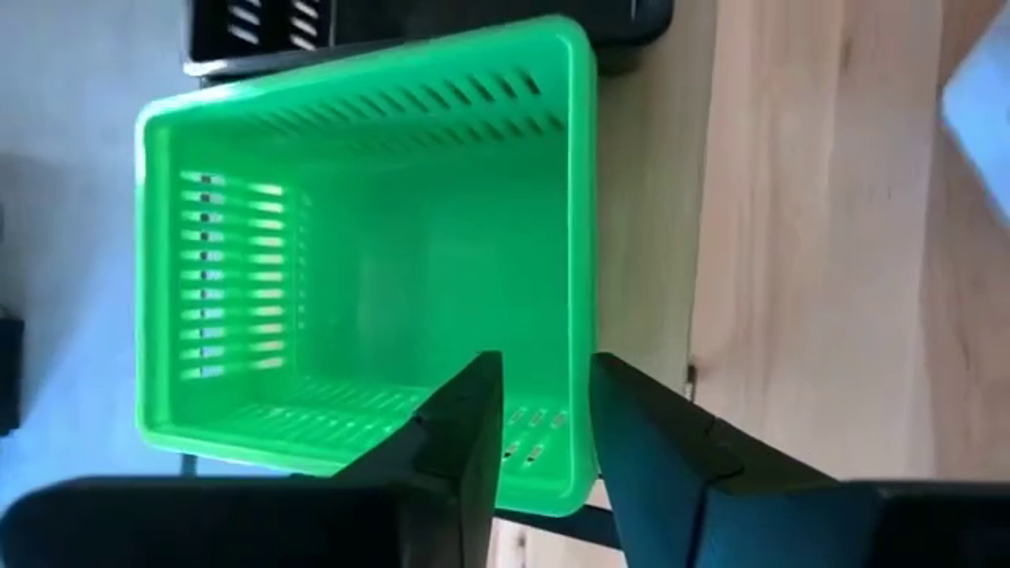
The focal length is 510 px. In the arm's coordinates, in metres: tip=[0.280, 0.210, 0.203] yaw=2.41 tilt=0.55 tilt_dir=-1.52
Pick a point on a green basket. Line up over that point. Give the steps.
Green basket: pixel (366, 220)
Where the gripper would land: (671, 330)
Error right in the image ≈ -0.110 m
Error up in the image ≈ 0.053 m
Image right, in the arm's axes = (cos(yaw), sin(yaw)) = (cos(2.41), sin(2.41)) = (-0.744, 0.668)
Image up, in the arm's axes = (-sin(yaw), cos(yaw)) = (-0.668, -0.744)
Move = error right × image right + error up × image up = -0.110 × (-0.744, 0.668) + 0.053 × (-0.668, -0.744) = (0.046, -0.113) m
Goal = tip + move = (0.280, 0.210) + (0.046, -0.113) = (0.326, 0.097) m
Distance to move = √(0.046² + (-0.113)²) = 0.122 m
Lined up to begin with (within 0.02 m)? 0.122 ≥ 0.02, so no
